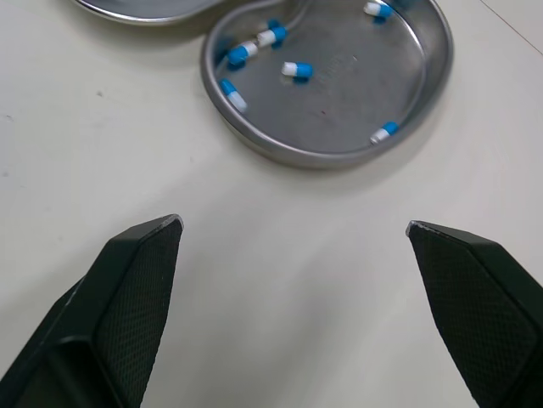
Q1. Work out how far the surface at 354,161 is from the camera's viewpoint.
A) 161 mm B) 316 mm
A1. A) 161 mm

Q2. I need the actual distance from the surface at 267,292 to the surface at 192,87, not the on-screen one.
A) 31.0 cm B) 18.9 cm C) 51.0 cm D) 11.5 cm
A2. D) 11.5 cm

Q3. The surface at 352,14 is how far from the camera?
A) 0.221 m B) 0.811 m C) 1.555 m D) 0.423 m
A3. A) 0.221 m

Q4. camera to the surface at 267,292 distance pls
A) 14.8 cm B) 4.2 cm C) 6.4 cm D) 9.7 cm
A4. A) 14.8 cm

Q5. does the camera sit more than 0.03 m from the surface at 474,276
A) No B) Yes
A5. B) Yes

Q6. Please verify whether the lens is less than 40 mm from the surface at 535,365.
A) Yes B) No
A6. B) No

